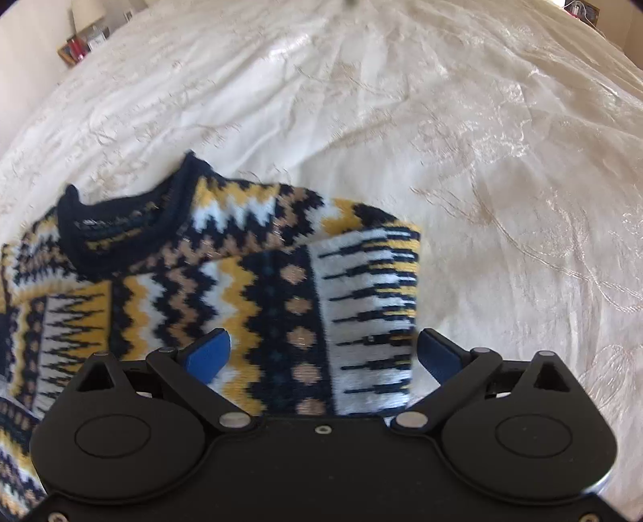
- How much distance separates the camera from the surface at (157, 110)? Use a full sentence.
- The distance from the camera to the surface at (157, 110) is 25.3 cm.
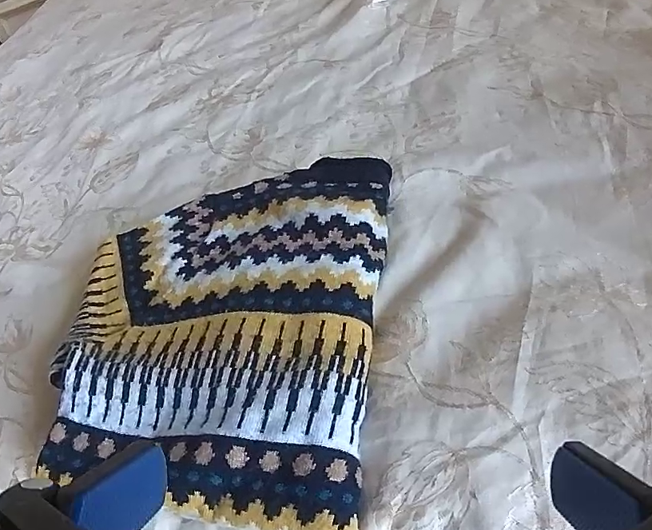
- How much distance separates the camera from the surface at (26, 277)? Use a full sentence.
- The distance from the camera to the surface at (26, 277) is 47.4 cm.
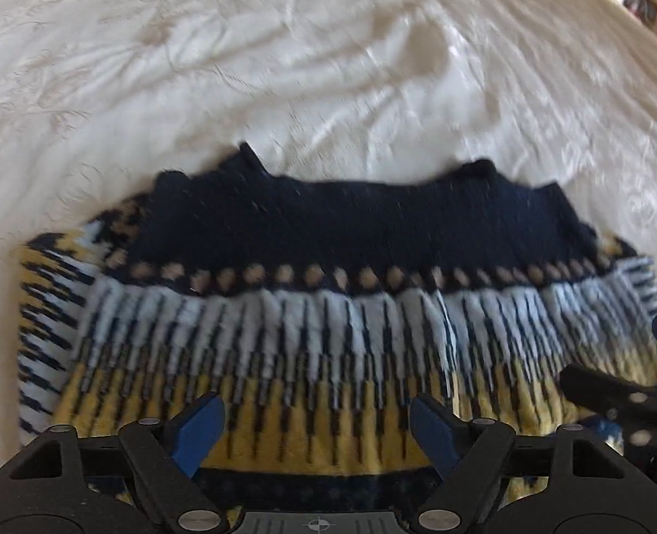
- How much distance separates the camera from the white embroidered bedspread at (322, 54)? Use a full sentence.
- The distance from the camera to the white embroidered bedspread at (322, 54) is 32.6 cm.
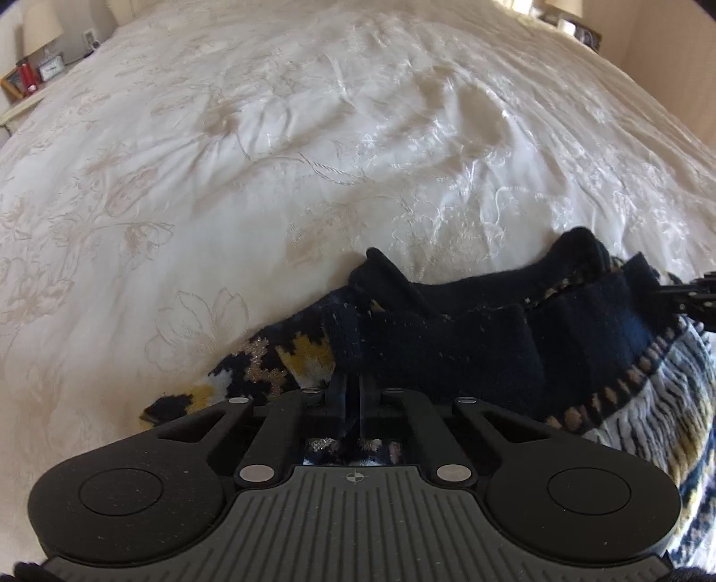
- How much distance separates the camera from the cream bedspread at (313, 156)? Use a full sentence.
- The distance from the camera to the cream bedspread at (313, 156) is 23.1 cm.
